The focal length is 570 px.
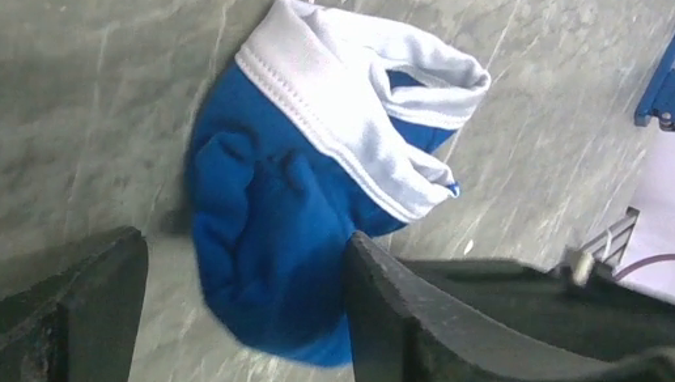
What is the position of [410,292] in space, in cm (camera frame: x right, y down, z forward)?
(1.2, 1.8, 10.2)

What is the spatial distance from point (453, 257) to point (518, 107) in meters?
0.089

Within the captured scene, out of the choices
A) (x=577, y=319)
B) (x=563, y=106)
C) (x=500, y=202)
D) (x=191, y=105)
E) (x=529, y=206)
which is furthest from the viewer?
(x=529, y=206)

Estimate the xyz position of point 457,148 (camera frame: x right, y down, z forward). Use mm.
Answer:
(56, -21, 278)

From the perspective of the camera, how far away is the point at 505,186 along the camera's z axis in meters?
0.351

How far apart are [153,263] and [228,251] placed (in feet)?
0.080

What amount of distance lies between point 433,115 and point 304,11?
0.200 ft

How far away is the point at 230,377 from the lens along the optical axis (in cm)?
20.6

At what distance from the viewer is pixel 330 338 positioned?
0.155 metres

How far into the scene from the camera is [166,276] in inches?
6.33

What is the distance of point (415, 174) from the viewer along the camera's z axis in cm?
17.1

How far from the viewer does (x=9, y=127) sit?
10.9 cm

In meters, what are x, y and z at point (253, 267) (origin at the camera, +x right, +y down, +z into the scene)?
(-0.022, 0.020, 0.145)

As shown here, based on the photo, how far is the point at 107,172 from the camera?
0.433 ft

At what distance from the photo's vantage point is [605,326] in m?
0.170

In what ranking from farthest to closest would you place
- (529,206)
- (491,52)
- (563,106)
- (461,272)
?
(529,206) → (563,106) → (491,52) → (461,272)

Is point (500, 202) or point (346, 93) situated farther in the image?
point (500, 202)

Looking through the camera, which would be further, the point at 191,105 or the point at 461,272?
the point at 461,272

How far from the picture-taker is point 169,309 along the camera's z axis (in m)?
0.168

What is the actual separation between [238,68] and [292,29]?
0.057 ft

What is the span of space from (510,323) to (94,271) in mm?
120

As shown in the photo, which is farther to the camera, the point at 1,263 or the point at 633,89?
the point at 633,89

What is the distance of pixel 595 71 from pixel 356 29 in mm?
291
